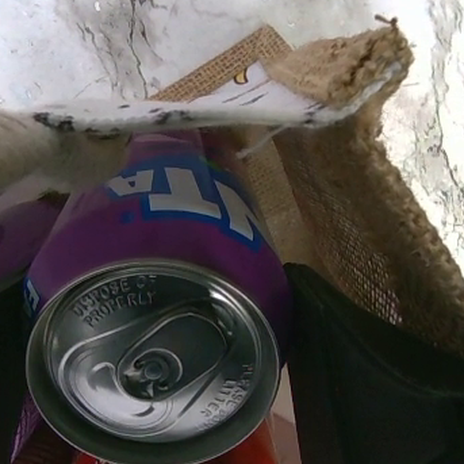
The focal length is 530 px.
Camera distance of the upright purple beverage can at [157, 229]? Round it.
Estimated at 4 inches.
